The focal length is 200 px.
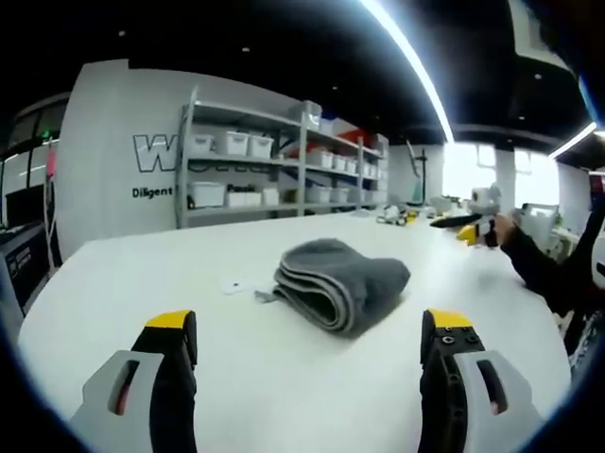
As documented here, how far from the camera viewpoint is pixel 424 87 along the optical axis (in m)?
1.969

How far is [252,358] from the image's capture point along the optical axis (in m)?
0.174

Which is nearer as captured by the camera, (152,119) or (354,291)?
(354,291)

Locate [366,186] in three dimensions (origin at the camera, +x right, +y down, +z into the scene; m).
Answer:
(1.464, -0.974, 4.721)

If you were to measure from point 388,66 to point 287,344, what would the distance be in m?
3.366

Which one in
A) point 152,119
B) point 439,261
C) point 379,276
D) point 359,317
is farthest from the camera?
point 152,119

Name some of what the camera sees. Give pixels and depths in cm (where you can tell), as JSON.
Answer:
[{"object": "white table", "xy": [285, 377], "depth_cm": 15.1}, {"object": "dark sleeve", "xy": [538, 269]}, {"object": "grey towel", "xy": [341, 278], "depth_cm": 22.9}, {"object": "small white tag", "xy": [233, 284], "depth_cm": 33.6}]

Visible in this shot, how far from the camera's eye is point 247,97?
2.443 meters

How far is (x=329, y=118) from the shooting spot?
3733 millimetres

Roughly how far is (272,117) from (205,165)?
1030mm

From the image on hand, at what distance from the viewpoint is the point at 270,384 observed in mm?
141

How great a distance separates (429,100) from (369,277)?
427.2 centimetres

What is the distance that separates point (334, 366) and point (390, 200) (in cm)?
582.2

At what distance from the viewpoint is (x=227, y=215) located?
2.520 meters

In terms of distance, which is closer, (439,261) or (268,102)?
(439,261)

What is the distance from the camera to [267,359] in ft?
0.574

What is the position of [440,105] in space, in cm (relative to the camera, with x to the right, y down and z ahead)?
(225.2, -204.1, 236.7)

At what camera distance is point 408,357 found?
168mm
